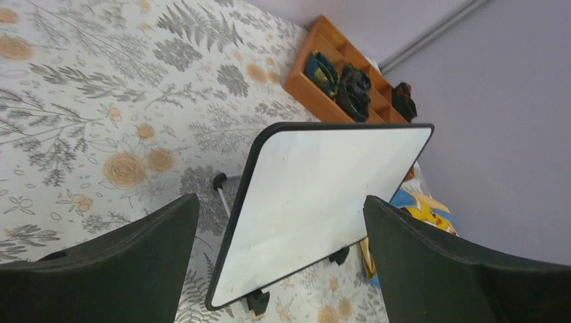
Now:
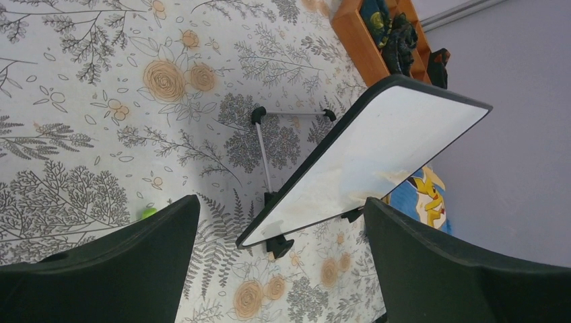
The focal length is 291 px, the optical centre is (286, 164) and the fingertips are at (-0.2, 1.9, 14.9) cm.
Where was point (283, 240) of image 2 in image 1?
[259, 294]
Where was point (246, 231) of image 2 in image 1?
[210, 291]
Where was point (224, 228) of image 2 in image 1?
[198, 293]
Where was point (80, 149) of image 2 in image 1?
[47, 243]
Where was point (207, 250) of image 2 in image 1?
[182, 318]
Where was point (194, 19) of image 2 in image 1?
[148, 115]
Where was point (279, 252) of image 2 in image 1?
[258, 307]
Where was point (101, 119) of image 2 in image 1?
[66, 214]
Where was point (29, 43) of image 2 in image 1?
[1, 165]
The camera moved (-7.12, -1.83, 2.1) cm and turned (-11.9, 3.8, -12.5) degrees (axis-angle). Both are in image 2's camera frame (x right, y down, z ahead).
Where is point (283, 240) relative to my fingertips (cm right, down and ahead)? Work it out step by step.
In image 1: (259, 294)
Lens distortion: small
With the camera's turn undone = (259, 294) rotated by (11.9, -3.8, 12.5) degrees = (222, 218)
Parallax in x = 222 - 283 = -61 px
Pixels from centre = 222 - 286 = -64 px
Depth = (focal length · move right - pixels from centre · move ahead) / parallax = (291 · (-7.12) - (-64) · 2.1) / (-61) = (-2071.92 - (-134.4)) / (-61) = -1937.52 / (-61) = 31.8 cm
Right of the camera = (x - centre x) · depth / focal length = (283 - 286) · 31.8 / 291 = -0.3 cm
Down from the camera = (y - centre y) · depth / focal length = (240 - 164) · 31.8 / 291 = 8.3 cm
From the fingertips = (right, down, depth) - fingertips = (-0.3, 8.3, 31.8) - (-0.2, 1.9, 14.9) = (-0.1, 6.4, 16.9) cm
Between the fingers? no
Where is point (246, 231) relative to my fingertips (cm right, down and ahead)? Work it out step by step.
In image 1: (210, 291)
Lens distortion: small
With the camera's turn undone = (210, 291) rotated by (11.9, -3.8, 12.5) degrees = (176, 206)
Parallax in x = 176 - 246 = -70 px
Pixels from centre = 176 - 286 = -110 px
Depth = (focal length · move right - pixels from centre · move ahead) / parallax = (291 · (-7.12) - (-110) · 2.1) / (-70) = (-2071.92 - (-231)) / (-70) = -1840.92 / (-70) = 26.3 cm
Right of the camera = (x - centre x) · depth / focal length = (246 - 286) · 26.3 / 291 = -3.6 cm
Down from the camera = (y - centre y) · depth / focal length = (231 - 164) · 26.3 / 291 = 6.1 cm
From the fingertips = (right, down, depth) - fingertips = (-3.6, 6.1, 26.3) - (-0.2, 1.9, 14.9) = (-3.4, 4.2, 11.4) cm
Between the fingers? no
